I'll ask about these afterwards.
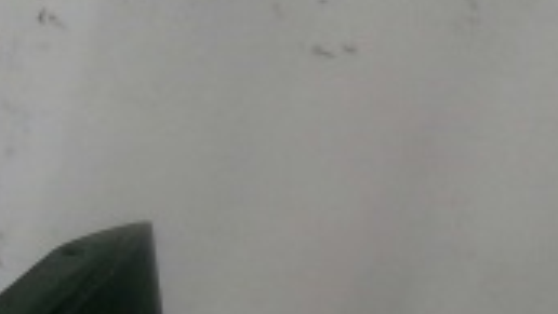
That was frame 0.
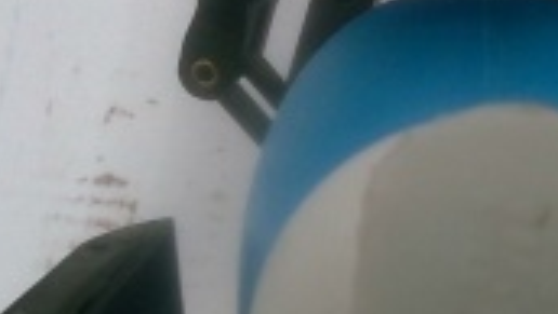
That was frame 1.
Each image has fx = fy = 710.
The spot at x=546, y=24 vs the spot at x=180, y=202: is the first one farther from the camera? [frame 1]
no
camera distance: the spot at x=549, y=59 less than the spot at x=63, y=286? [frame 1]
yes
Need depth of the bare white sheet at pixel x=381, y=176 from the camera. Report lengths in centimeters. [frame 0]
25.4 centimetres
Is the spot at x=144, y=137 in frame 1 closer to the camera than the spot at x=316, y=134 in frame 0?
no
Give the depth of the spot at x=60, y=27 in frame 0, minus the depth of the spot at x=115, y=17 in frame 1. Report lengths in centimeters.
-10.2 centimetres
